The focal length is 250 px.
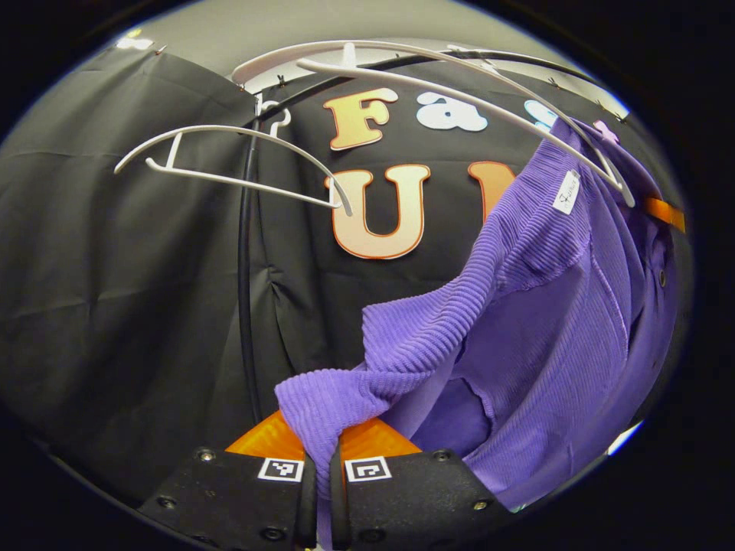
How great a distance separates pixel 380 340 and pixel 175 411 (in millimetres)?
685

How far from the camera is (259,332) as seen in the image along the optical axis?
27.91 inches

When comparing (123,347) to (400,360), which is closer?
(400,360)

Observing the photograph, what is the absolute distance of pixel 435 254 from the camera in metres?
0.648

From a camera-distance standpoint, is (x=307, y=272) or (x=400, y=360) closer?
(x=400, y=360)

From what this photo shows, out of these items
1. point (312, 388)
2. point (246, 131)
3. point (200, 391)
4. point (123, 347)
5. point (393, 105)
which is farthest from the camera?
point (393, 105)

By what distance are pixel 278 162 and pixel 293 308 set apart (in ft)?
2.039

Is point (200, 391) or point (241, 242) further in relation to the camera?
point (200, 391)

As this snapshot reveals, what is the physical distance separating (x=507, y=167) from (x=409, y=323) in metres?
0.678

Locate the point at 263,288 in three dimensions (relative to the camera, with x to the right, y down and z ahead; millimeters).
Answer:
(-343, 51, 760)

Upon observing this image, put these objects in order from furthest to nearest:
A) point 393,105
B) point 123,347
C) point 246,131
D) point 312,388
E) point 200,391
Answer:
1. point 393,105
2. point 200,391
3. point 123,347
4. point 246,131
5. point 312,388

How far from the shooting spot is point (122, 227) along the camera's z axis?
12.67 inches

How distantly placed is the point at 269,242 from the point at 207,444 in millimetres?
809

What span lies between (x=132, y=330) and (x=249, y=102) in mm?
1164

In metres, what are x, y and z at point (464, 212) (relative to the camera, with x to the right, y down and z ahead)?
(0.267, -0.190, 0.607)

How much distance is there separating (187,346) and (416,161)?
2.842 ft

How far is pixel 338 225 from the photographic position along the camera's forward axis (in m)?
0.743

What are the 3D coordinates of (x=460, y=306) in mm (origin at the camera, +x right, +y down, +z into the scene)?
(44, 16, 109)

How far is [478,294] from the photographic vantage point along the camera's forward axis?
11.0cm

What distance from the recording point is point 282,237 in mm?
795

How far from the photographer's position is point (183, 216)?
0.496m

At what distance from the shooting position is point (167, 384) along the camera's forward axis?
15.85 inches

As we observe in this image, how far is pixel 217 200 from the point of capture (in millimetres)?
614
